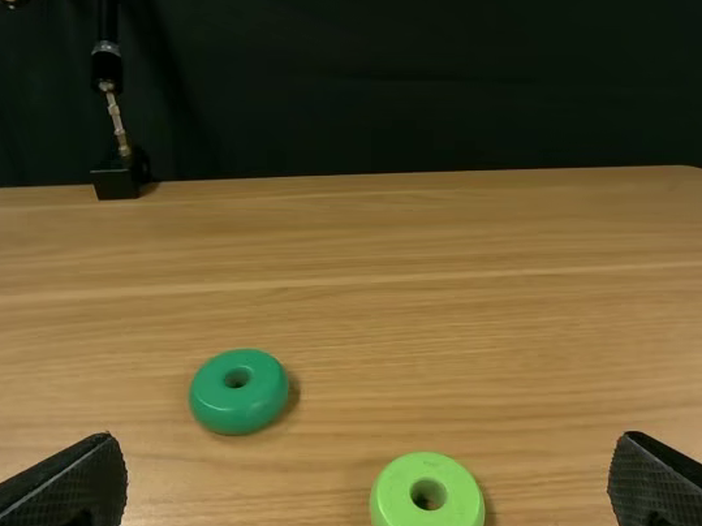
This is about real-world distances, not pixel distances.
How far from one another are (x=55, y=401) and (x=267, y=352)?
0.134 metres

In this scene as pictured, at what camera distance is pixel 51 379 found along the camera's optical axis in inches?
13.05

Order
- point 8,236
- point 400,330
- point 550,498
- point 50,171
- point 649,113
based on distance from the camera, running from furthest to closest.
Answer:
point 50,171
point 649,113
point 8,236
point 400,330
point 550,498

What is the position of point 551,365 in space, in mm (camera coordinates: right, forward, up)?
(133, 329, -68)

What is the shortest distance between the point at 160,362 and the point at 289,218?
0.222m

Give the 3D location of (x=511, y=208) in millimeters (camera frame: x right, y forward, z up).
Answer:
(169, 530, 57)

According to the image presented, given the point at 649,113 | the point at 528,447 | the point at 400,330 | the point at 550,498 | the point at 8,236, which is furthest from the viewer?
the point at 649,113

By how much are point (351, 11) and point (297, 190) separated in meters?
0.231

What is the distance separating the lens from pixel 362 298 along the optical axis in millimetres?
398

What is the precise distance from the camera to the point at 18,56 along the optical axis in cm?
63.4

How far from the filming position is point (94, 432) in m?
0.293

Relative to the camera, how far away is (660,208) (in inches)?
20.53

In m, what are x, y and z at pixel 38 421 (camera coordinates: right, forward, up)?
(-0.187, 0.301, -0.095)

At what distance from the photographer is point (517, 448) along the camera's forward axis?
0.274 m

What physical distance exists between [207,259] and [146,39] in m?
0.349

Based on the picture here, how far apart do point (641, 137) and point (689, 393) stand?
0.481m

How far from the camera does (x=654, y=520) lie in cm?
7.8

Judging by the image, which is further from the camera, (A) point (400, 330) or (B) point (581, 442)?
(A) point (400, 330)

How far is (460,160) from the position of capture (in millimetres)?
697

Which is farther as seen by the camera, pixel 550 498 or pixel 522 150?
pixel 522 150

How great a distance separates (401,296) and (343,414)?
0.420ft

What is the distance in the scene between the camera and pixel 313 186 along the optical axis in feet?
1.927

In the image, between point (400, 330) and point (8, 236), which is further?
point (8, 236)
